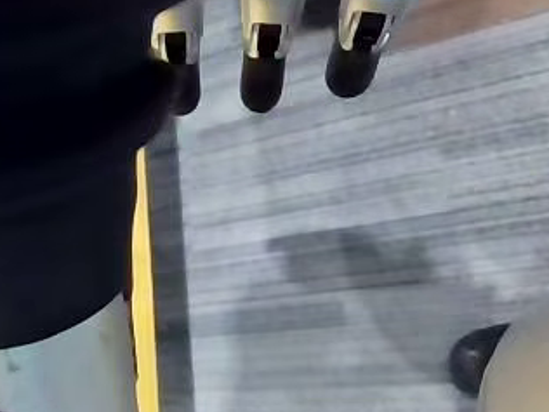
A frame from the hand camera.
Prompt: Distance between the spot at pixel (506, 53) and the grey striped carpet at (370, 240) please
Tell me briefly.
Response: 24.3cm or so.

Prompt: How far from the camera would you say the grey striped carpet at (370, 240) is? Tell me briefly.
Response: Its depth is about 60.9cm.

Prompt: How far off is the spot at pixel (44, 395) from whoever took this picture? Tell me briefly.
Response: Depth: 5.7cm.

